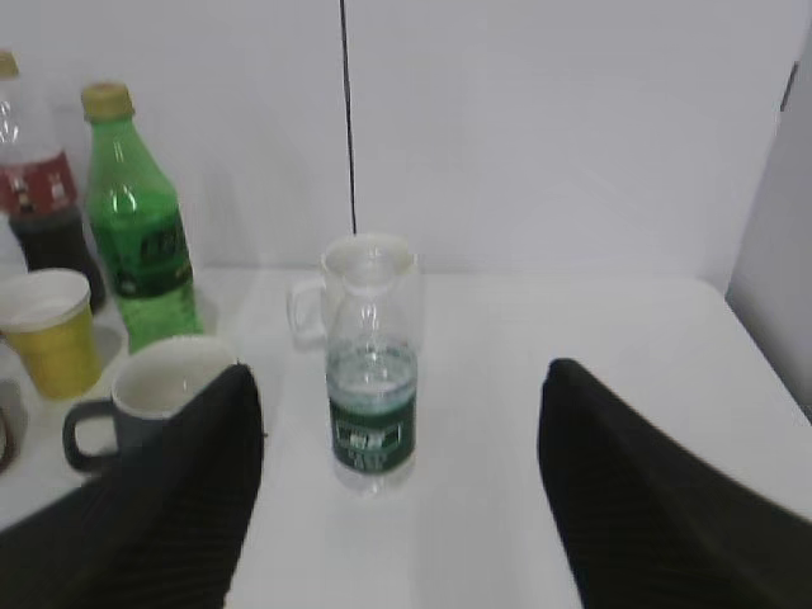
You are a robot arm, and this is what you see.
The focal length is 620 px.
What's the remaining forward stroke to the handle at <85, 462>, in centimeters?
Around 22.3 centimeters forward.
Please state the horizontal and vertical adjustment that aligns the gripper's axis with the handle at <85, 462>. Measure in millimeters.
Aligning the claw with the handle at <85, 462> in the end effector's frame takes 199 millimeters left and 198 millimeters down.
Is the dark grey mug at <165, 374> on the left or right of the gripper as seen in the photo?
Left, I think.
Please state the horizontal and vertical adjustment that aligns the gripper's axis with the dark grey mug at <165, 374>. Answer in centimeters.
Move the gripper 15.2 centimeters left and 15.3 centimeters down.
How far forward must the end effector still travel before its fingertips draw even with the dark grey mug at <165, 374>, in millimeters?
Close to 254 millimeters.
